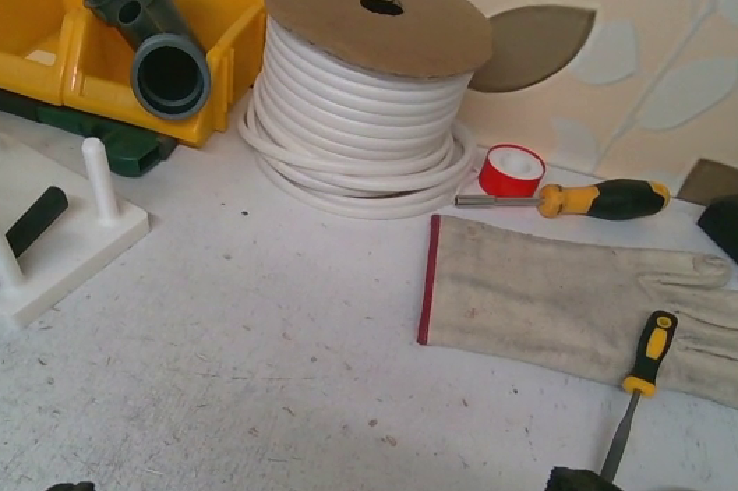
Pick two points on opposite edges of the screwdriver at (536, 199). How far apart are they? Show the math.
Physical span ≈ 17.6 cm
Edge pixels: (455, 199), (670, 199)
Apparent span = 670 - 455 = 215 px
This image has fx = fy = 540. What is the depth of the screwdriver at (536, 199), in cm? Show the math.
Distance from the camera = focal length · physical span / apparent span = 540 · 17.6 / 215 = 44.2 cm
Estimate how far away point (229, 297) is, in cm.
35.8
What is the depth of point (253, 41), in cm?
46.7
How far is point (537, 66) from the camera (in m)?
0.469
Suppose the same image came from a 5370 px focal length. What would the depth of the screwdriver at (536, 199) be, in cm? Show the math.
Distance from the camera = focal length · physical span / apparent span = 5370 · 17.6 / 215 = 439.6 cm
